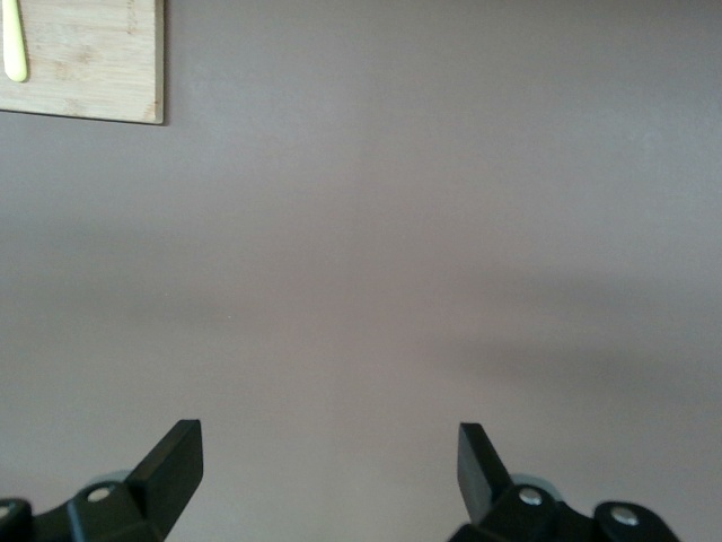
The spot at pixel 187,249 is 0 mm above the table.
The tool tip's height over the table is 349 mm.
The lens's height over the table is 494 mm.
